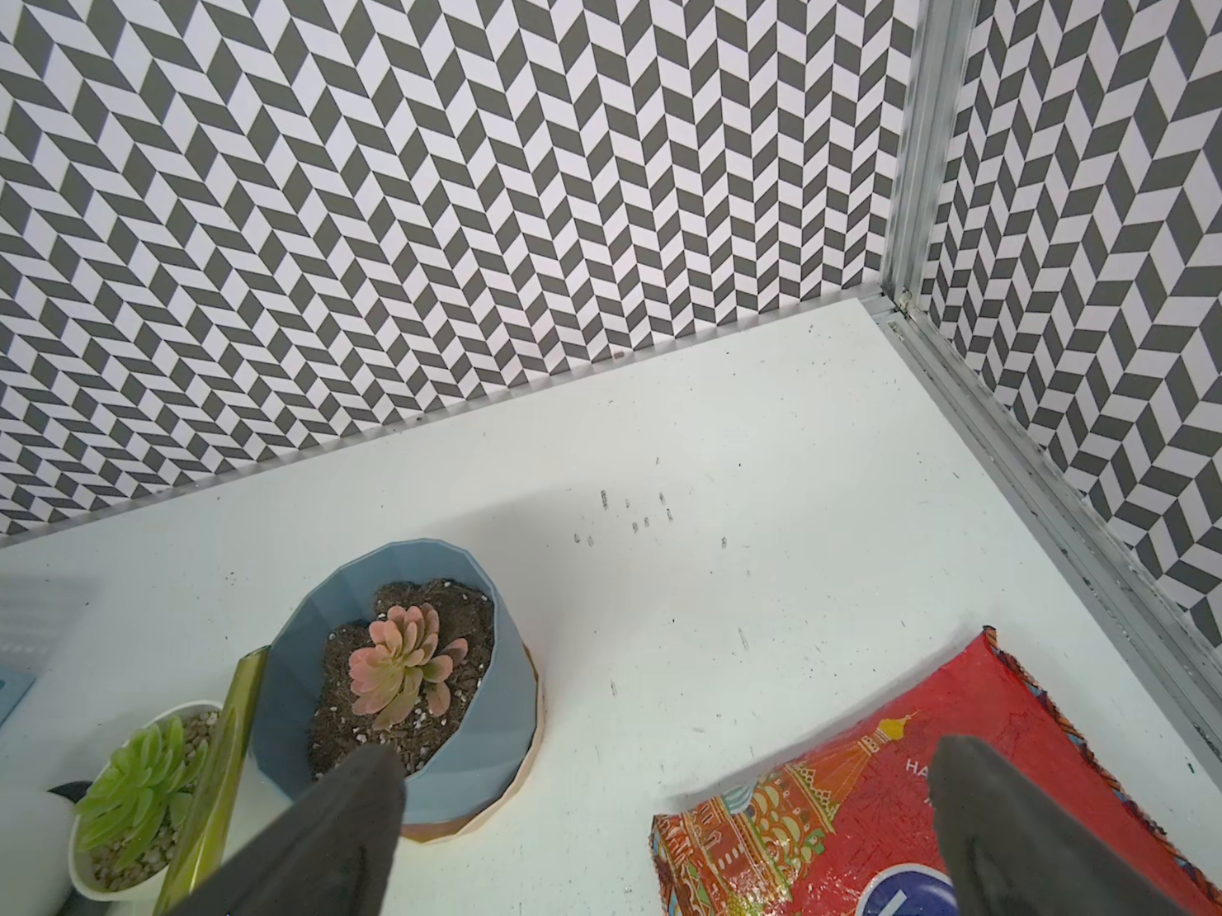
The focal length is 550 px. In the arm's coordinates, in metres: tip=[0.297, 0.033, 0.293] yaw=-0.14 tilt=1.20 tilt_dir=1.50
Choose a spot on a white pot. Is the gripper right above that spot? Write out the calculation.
White pot: pixel (142, 793)
Where the gripper would land: (722, 907)
Error right in the image ≈ -0.293 m
Error up in the image ≈ 0.039 m
Image right, in the arm's axes = (cos(yaw), sin(yaw)) = (cos(-0.14), sin(-0.14)) = (0.990, -0.140)
Image up, in the arm's axes = (-sin(yaw), cos(yaw)) = (0.140, 0.990)
Move = error right × image right + error up × image up = -0.293 × (0.990, -0.140) + 0.039 × (0.140, 0.990) = (-0.285, 0.080) m
New position = tip + move = (0.297, 0.033) + (-0.285, 0.080) = (0.012, 0.113) m
Length of the move = √((-0.285)² + 0.080²) = 0.296 m
Lined up (within 0.02 m)? 0.296 ≥ 0.02, so no
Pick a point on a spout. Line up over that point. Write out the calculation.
Spout: pixel (222, 757)
Where the gripper would land: (722, 907)
Error right in the image ≈ -0.229 m
Error up in the image ≈ 0.047 m
Image right, in the arm's axes = (cos(yaw), sin(yaw)) = (cos(-0.14), sin(-0.14)) = (0.990, -0.140)
Image up, in the arm's axes = (-sin(yaw), cos(yaw)) = (0.140, 0.990)
Move = error right × image right + error up × image up = -0.229 × (0.990, -0.140) + 0.047 × (0.140, 0.990) = (-0.220, 0.079) m
New position = tip + move = (0.297, 0.033) + (-0.220, 0.079) = (0.077, 0.112) m
Length of the move = √((-0.220)² + 0.079²) = 0.234 m
Lined up to begin with (within 0.02 m)? 0.234 ≥ 0.02, so no
